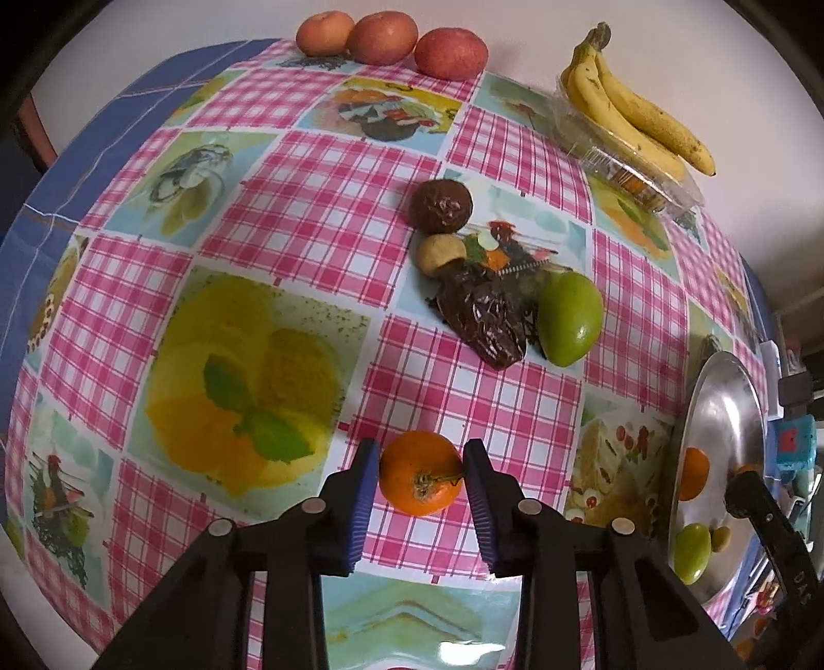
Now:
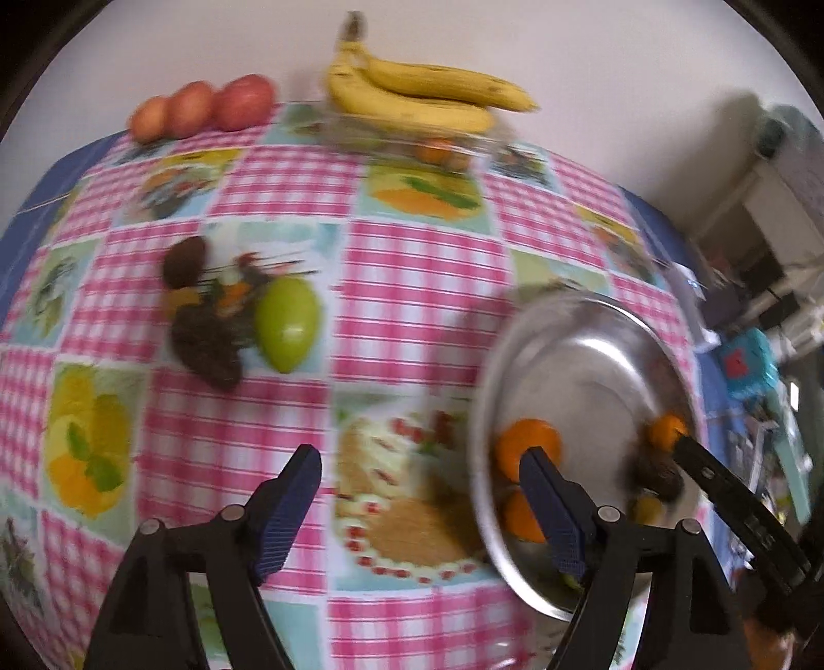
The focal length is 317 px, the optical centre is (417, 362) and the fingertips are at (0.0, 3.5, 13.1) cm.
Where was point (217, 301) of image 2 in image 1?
[481, 264]
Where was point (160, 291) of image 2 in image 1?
[394, 225]
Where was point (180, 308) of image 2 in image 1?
[455, 260]
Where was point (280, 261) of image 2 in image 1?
[540, 245]
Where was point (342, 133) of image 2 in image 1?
[572, 132]
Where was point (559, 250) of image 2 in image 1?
[711, 309]
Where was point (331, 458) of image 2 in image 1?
[575, 454]
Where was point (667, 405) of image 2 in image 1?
[749, 461]
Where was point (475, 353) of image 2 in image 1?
[665, 383]
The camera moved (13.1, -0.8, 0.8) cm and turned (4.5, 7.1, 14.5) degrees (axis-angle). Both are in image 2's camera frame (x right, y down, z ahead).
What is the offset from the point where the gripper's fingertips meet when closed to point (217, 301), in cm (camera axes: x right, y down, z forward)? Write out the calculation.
In image 1: (481, 264)
Lens distortion: too large to triangulate
Depth ≈ 17.8 cm
Right of the camera ≈ -13.3 cm
Down from the camera ≈ -4.1 cm
From the fingertips = (right, down, depth) - fingertips = (-13.3, -4.1, 17.8) - (0.0, 3.5, 13.1) = (-13.3, -7.6, 4.7) cm
Would closing now pinch that exact spot? no
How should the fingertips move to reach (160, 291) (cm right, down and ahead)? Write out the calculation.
In image 1: (394, 225)
Lens distortion: too large to triangulate
Depth ≈ 16.9 cm
Right of the camera ≈ -18.6 cm
Down from the camera ≈ -5.1 cm
From the fingertips = (right, down, depth) - fingertips = (-18.6, -5.1, 16.9) - (0.0, 3.5, 13.1) = (-18.6, -8.6, 3.8) cm
Would closing now pinch that exact spot? no
